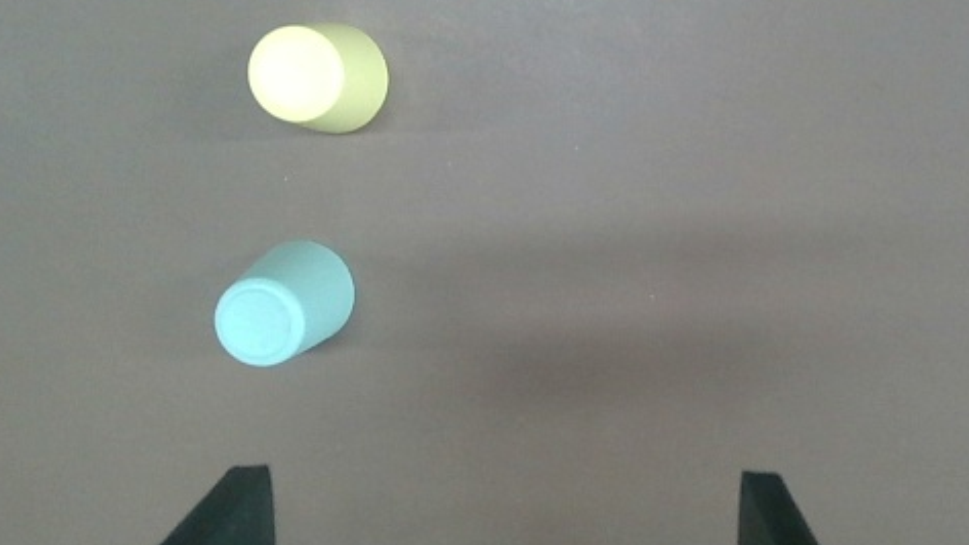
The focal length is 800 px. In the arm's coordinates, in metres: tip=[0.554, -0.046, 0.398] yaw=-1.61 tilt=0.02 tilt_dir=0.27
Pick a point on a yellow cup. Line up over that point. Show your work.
Yellow cup: at (314, 78)
Going straight down, the gripper lands at: (550, 234)
Error right in the picture ≈ -0.134 m
Error up in the picture ≈ 0.106 m
Picture right, in the arm's axes = (cos(yaw), sin(yaw)) = (cos(-1.61), sin(-1.61)) = (-0.039, -0.999)
Picture up, in the arm's axes = (-sin(yaw), cos(yaw)) = (0.999, -0.039)
Move = error right × picture right + error up × picture up = -0.134 × (-0.039, -0.999) + 0.106 × (0.999, -0.039) = (0.111, 0.130) m
Target = tip + move = (0.554, -0.046) + (0.111, 0.130) = (0.665, 0.084) m
Length of the move = √(0.111² + 0.130²) = 0.171 m
Lined up already (within 0.02 m)? 0.171 ≥ 0.02, so no
